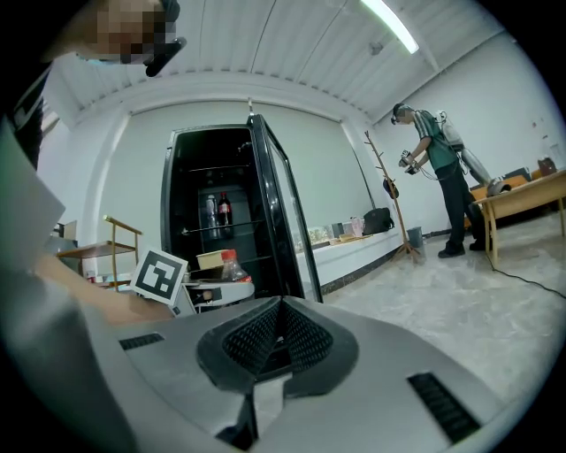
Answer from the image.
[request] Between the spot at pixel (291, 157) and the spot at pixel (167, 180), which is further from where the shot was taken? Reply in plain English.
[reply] As for the spot at pixel (167, 180) and the spot at pixel (291, 157), the farther away is the spot at pixel (291, 157).
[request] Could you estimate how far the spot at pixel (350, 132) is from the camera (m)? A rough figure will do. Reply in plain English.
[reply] The distance between the lens and the spot at pixel (350, 132) is 2.0 m.
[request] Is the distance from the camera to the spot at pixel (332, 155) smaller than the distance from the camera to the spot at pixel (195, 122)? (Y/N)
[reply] N
